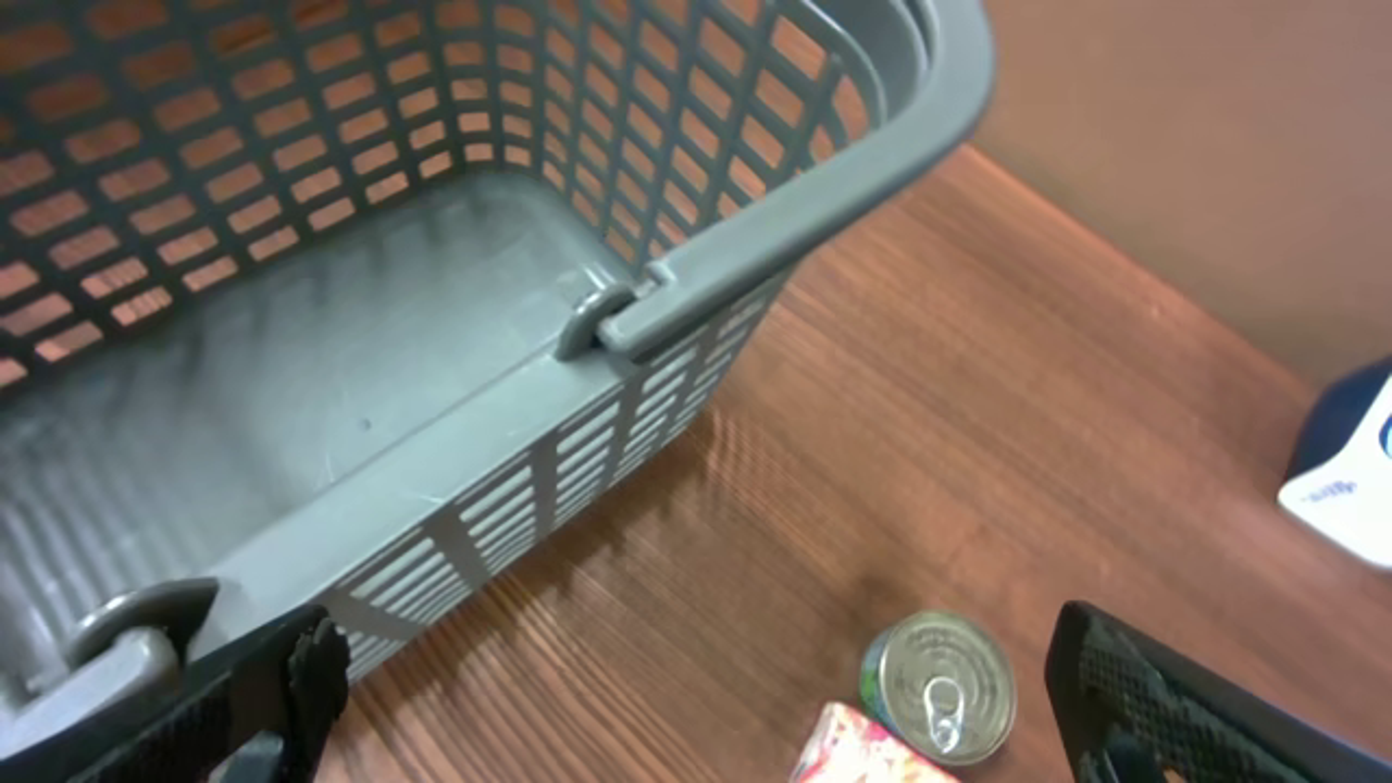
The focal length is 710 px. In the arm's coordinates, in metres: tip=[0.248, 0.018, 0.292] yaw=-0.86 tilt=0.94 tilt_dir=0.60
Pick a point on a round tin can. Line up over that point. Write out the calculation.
Round tin can: pixel (936, 666)
Where the gripper would land: (600, 723)
Offset right in the image ≈ 0.174 m
Offset up in the image ≈ 0.030 m
Image right, in the arm's axes = (cos(yaw), sin(yaw)) = (cos(-0.86), sin(-0.86)) = (0.652, -0.758)
Image up, in the arm's axes = (-sin(yaw), cos(yaw)) = (0.758, 0.652)
Move = offset right · image right + offset up · image up = 0.174 · (0.652, -0.758) + 0.030 · (0.758, 0.652) = (0.136, -0.112) m
Goal = tip + move = (0.248, 0.018) + (0.136, -0.112) = (0.384, -0.094) m
Length of the move = √(0.136² + (-0.112)²) = 0.176 m
Lined up already (within 0.02 m)? 0.176 ≥ 0.02, so no
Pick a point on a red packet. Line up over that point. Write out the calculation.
Red packet: pixel (862, 751)
Where the gripper would land: (600, 723)
Offset right in the image ≈ 0.126 m
Offset up in the image ≈ -0.011 m
Image right, in the arm's axes = (cos(yaw), sin(yaw)) = (cos(-0.86), sin(-0.86)) = (0.652, -0.758)
Image up, in the arm's axes = (-sin(yaw), cos(yaw)) = (0.758, 0.652)
Move = offset right · image right + offset up · image up = 0.126 · (0.652, -0.758) + (-0.011) · (0.758, 0.652) = (0.074, -0.103) m
Goal = tip + move = (0.248, 0.018) + (0.074, -0.103) = (0.322, -0.085) m
Length of the move = √(0.074² + (-0.103)²) = 0.127 m
Lined up already (within 0.02 m)? 0.127 ≥ 0.02, so no
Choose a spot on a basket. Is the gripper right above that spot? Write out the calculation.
Basket: pixel (407, 231)
Where the gripper would land: (600, 723)
Offset right in the image ≈ -0.142 m
Offset up in the image ≈ 0.277 m
Image right, in the arm's axes = (cos(yaw), sin(yaw)) = (cos(-0.86), sin(-0.86)) = (0.652, -0.758)
Image up, in the arm's axes = (-sin(yaw), cos(yaw)) = (0.758, 0.652)
Move = offset right · image right + offset up · image up = -0.142 · (0.652, -0.758) + 0.277 · (0.758, 0.652) = (0.117, 0.288) m
Goal = tip + move = (0.248, 0.018) + (0.117, 0.288) = (0.365, 0.306) m
Length of the move = √(0.117² + 0.288²) = 0.311 m
Lined up (within 0.02 m)? 0.311 ≥ 0.02, so no
